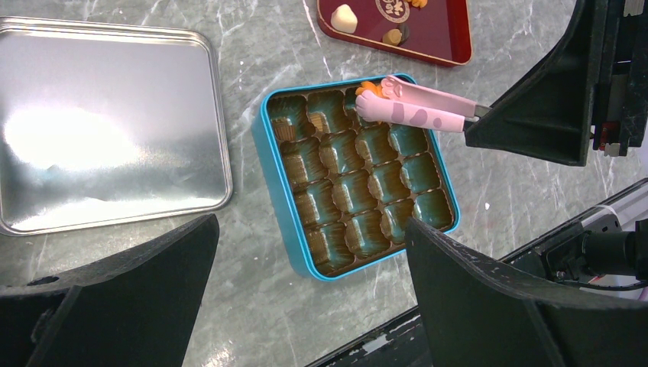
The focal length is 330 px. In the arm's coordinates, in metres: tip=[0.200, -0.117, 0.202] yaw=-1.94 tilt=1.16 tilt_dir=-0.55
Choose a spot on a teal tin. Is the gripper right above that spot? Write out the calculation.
Teal tin: at (320, 145)
Where the gripper would land: (240, 245)
Offset right in the picture ≈ 0.073 m
Offset up in the picture ≈ 0.106 m
Picture right, in the arm's axes = (cos(yaw), sin(yaw)) = (cos(-1.94), sin(-1.94)) = (-0.361, -0.933)
Picture up, in the arm's axes = (-sin(yaw), cos(yaw)) = (0.933, -0.361)
Move = offset right × picture right + offset up × picture up = 0.073 × (-0.361, -0.933) + 0.106 × (0.933, -0.361) = (0.073, -0.106) m
New position = tip + move = (0.200, -0.117) + (0.073, -0.106) = (0.273, -0.223) m
Length of the move = √(0.073² + (-0.106)²) = 0.129 m
Lined up (within 0.02 m)? 0.129 ≥ 0.02, so no
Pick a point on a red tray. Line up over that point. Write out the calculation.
Red tray: at (439, 43)
Where the gripper would land: (240, 245)
Offset right in the picture ≈ 0.261 m
Offset up in the picture ≈ 0.297 m
Picture right, in the arm's axes = (cos(yaw), sin(yaw)) = (cos(-1.94), sin(-1.94)) = (-0.361, -0.933)
Picture up, in the arm's axes = (-sin(yaw), cos(yaw)) = (0.933, -0.361)
Move = offset right × picture right + offset up × picture up = 0.261 × (-0.361, -0.933) + 0.297 × (0.933, -0.361) = (0.183, -0.351) m
New position = tip + move = (0.200, -0.117) + (0.183, -0.351) = (0.383, -0.468) m
Length of the move = √(0.183² + (-0.351)²) = 0.396 m
Lined up before the move (within 0.02 m)? 0.396 ≥ 0.02, so no
